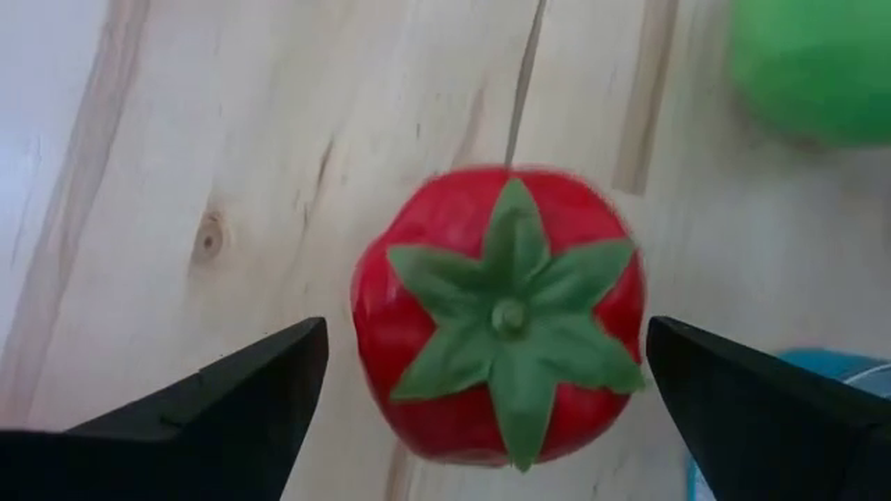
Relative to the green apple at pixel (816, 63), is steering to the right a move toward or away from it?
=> toward
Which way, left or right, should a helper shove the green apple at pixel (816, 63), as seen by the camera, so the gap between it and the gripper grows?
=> right
